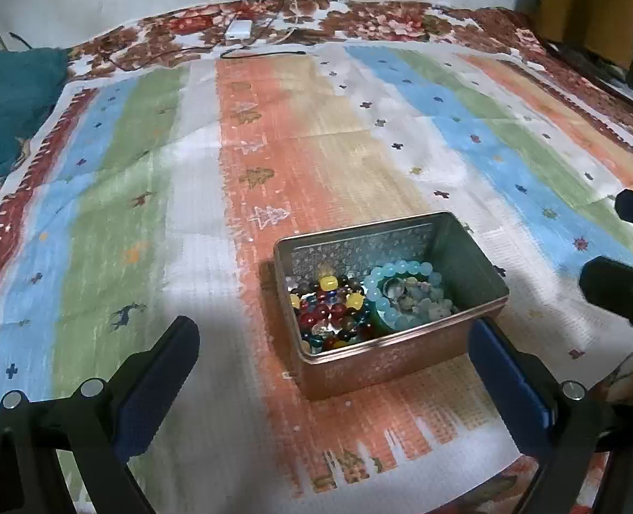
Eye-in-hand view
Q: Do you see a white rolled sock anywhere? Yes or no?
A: no
Q: What's the camera's distance to the white charger, in centimetres? Don't guess: give can't see it if it isn't shown.
A: 75.8cm
Q: Say which is nearer to the lens: the spot at 182,133 or the spot at 183,483.
A: the spot at 183,483
Q: At which pixel can you see the copper-coloured metal tin, and how far away, in centimetres? Don't guess: give can't see it if it isn't shown.
A: 370,366, 19.1cm
Q: Point to the striped cloth, then give the depth in centimetres. Don't guess: give can't see it if it isn't shown.
A: 120,206, 33.5cm
Q: So how far is the spot at 455,277 from the spot at 472,139, in centimetres?
A: 29.9cm
